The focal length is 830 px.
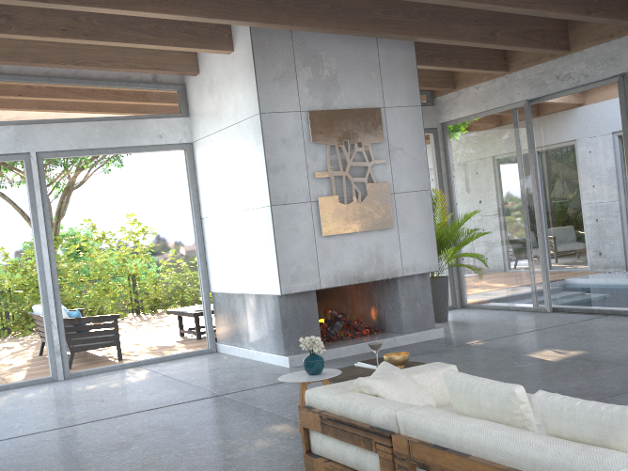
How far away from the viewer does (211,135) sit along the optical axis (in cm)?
997

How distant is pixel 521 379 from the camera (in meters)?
6.87

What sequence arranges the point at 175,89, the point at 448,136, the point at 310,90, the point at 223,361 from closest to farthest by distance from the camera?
the point at 310,90
the point at 223,361
the point at 175,89
the point at 448,136

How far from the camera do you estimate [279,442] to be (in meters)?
5.68

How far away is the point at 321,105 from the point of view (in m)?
9.03

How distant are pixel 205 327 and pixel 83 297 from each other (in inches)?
62.9

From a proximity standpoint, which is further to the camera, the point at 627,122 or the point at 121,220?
the point at 121,220

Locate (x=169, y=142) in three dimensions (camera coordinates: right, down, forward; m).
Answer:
(-1.80, -1.16, 10.40)

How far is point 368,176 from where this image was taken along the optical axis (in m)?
9.23

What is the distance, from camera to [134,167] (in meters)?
10.2

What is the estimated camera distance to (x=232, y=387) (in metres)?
7.93

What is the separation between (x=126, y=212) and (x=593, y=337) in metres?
5.55

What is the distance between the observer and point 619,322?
30.4ft

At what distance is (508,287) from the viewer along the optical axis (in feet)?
37.5

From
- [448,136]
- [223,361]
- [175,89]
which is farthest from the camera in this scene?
[448,136]

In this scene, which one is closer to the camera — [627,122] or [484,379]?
[484,379]

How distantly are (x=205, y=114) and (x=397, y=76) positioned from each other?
234 cm

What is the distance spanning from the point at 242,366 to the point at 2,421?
2659mm

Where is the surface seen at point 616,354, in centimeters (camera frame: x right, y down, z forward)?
(269, 106, 746)

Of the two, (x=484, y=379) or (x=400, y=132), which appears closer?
(x=484, y=379)

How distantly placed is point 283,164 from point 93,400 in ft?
10.1

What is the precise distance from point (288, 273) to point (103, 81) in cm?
346

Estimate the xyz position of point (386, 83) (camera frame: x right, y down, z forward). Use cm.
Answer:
(82, -171, 944)
